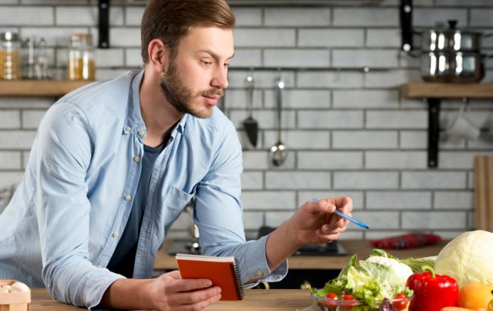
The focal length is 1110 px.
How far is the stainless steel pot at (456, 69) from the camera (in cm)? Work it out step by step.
Edge pixels: (420, 67), (485, 67)
True size ≈ 23.0 cm
Size in the image = 485 - 420 = 65 px
Distance from the camera = focal length × true size / size in the image = 1110 × 23.0 / 65 = 392.8 cm
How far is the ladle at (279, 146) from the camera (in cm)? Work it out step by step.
Edge pixels: (278, 76), (278, 167)
True size ≈ 33.4 cm
Size in the image = 167 - 76 = 91 px
Distance from the camera = focal length × true size / size in the image = 1110 × 33.4 / 91 = 407.4 cm
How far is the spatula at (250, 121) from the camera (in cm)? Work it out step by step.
Edge pixels: (251, 75), (251, 145)
True size ≈ 25.8 cm
Size in the image = 145 - 75 = 70 px
Distance from the camera = focal length × true size / size in the image = 1110 × 25.8 / 70 = 409.1 cm
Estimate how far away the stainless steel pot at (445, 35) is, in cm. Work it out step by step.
Edge pixels: (417, 34), (482, 34)
True size ≈ 23.1 cm
Size in the image = 482 - 417 = 65 px
Distance from the camera = focal length × true size / size in the image = 1110 × 23.1 / 65 = 394.5 cm
